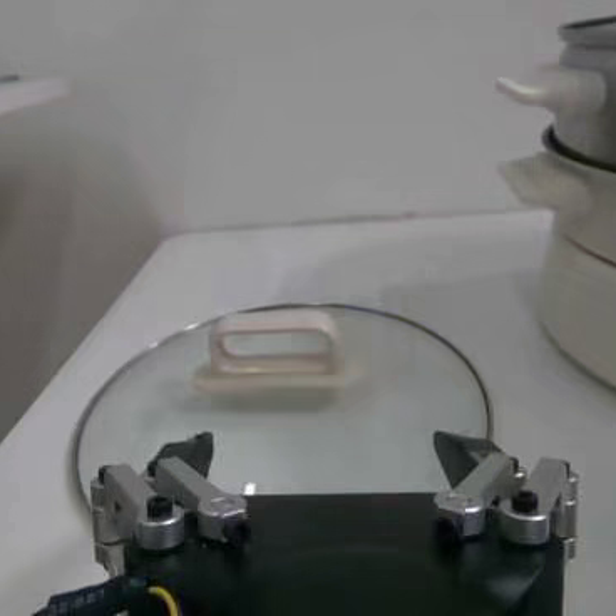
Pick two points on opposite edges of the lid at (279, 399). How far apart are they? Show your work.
Physical span ~ 28.8 cm
Edges: (91, 403), (486, 396)
Span in the image = sqrt((486 - 91)**2 + (403 - 396)**2) = 395 px
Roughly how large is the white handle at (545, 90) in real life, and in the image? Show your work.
Physical span ~ 6.3 cm
Edges: (499, 90), (605, 90)
Span in the image = 605 - 499 = 106 px
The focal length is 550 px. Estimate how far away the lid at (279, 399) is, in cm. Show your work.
Distance from the camera = focal length * physical span / span in the image = 550 * 28.8 / 395 = 40.1 cm
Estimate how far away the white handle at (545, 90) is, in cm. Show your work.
Distance from the camera = focal length * physical span / span in the image = 550 * 6.3 / 106 = 32.7 cm
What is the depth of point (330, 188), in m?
0.701
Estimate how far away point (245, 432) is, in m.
0.369
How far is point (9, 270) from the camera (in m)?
0.786
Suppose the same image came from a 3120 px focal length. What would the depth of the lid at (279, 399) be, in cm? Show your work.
Distance from the camera = focal length * physical span / span in the image = 3120 * 28.8 / 395 = 227.5 cm
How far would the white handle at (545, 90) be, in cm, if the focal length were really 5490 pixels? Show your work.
Distance from the camera = focal length * physical span / span in the image = 5490 * 6.3 / 106 = 326.3 cm
